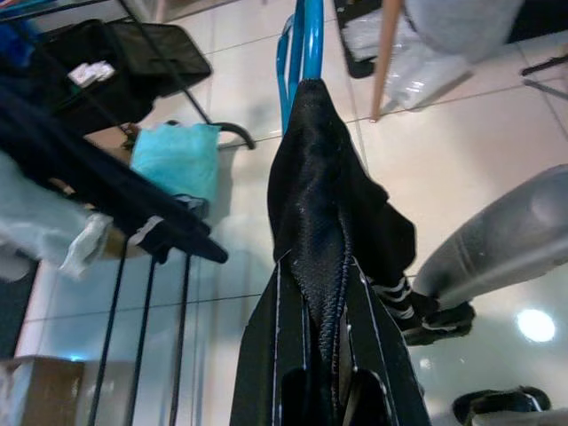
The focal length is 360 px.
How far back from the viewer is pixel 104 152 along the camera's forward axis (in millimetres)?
532

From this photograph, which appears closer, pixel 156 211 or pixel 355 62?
pixel 156 211

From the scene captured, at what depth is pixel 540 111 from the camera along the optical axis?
1.027 metres

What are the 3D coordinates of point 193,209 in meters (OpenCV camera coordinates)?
(-0.275, 0.002, 1.081)

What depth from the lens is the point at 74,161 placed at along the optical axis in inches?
20.20

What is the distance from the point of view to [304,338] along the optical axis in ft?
0.221

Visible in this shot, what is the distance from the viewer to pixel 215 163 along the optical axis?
3.690 feet

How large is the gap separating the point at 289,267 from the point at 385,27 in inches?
36.81

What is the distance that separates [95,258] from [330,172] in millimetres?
450

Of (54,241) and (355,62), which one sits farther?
(355,62)

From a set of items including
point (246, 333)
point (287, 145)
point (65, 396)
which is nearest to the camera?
point (246, 333)

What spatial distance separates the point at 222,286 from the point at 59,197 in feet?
1.990

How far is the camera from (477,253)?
416 mm

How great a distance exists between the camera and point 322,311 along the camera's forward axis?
0.074 meters

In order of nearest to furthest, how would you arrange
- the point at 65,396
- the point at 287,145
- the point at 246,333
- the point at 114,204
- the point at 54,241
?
1. the point at 246,333
2. the point at 287,145
3. the point at 54,241
4. the point at 114,204
5. the point at 65,396

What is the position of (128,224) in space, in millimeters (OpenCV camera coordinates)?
(-269, 29, 615)

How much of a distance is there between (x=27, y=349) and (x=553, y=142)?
5.393ft

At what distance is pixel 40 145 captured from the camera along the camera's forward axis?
1.621 feet

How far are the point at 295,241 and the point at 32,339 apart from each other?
4.436 feet

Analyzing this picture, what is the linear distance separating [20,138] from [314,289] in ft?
1.831

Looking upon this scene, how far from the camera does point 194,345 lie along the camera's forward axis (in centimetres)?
98.1

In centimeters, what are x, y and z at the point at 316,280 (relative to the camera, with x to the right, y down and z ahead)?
(0.7, 1.6, 8.0)
